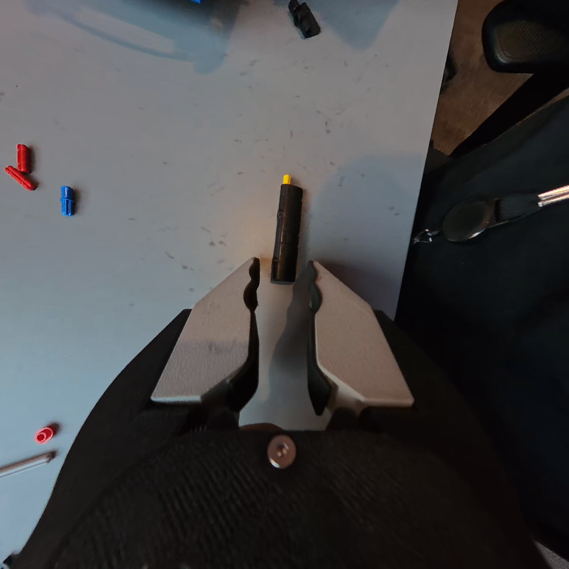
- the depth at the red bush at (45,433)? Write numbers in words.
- Twelve centimetres.
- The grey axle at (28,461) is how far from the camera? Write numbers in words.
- Twelve centimetres.
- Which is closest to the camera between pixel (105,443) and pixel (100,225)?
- Pixel (105,443).
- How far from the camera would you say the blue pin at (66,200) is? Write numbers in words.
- Thirteen centimetres.
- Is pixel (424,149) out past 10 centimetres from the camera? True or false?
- True.
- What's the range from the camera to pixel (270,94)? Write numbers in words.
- Seventeen centimetres.
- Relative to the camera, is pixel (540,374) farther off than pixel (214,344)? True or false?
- True.
